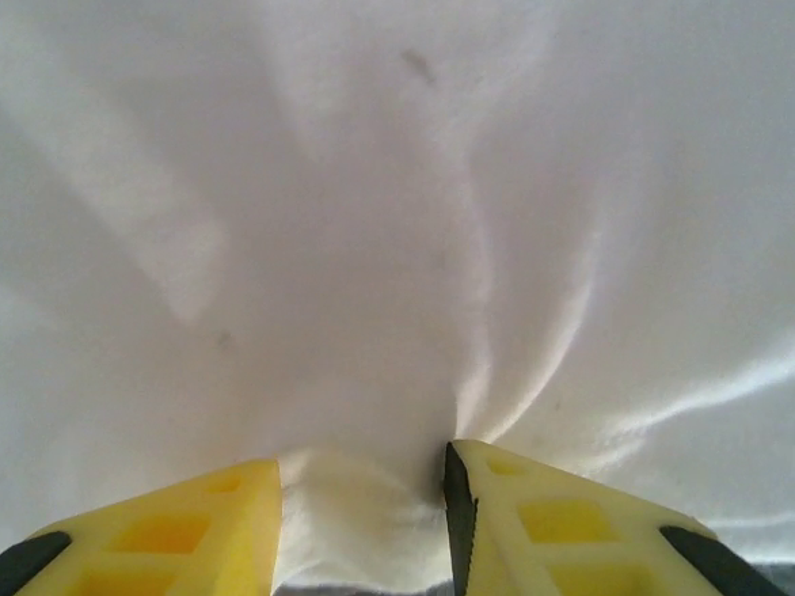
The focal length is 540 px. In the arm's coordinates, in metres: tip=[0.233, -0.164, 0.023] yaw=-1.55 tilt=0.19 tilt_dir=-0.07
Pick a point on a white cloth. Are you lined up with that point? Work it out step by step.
White cloth: pixel (375, 204)
Spot straight below the gripper: (360, 428)
Error right in the picture ~ 0.003 m
Error up in the picture ~ 0.045 m
Picture right, in the arm's axes = (cos(yaw), sin(yaw)) = (cos(-1.55), sin(-1.55)) = (0.021, -1.000)
Picture up, in the arm's axes = (-sin(yaw), cos(yaw)) = (1.000, 0.021)
Move = error right * picture right + error up * picture up = 0.003 * (0.021, -1.000) + 0.045 * (1.000, 0.021) = (0.045, -0.002) m
New position = tip + move = (0.233, -0.164) + (0.045, -0.002) = (0.278, -0.166) m
Length of the move = sqrt(0.045**2 + (-0.002)**2) = 0.045 m
Lined up (within 0.02 m)? 0.045 >= 0.02, so no
